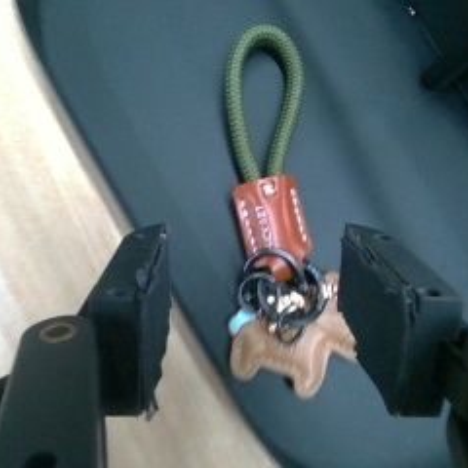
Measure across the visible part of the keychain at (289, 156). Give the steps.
True size ≈ 13.8 cm
Endpoints: (288, 37), (291, 377)
Size in pixels = √((291 - 288)² + (377 - 37)²) = 340 px
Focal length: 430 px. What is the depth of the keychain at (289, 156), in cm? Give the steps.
Depth = focal length · true size / size in pixels = 430 · 13.8 / 340 = 17.5 cm
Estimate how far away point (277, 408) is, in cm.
16.4
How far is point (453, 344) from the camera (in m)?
0.071
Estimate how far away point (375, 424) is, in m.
0.166
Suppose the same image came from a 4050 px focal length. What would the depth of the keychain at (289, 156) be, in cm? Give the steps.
Depth = focal length · true size / size in pixels = 4050 · 13.8 / 340 = 164.4 cm
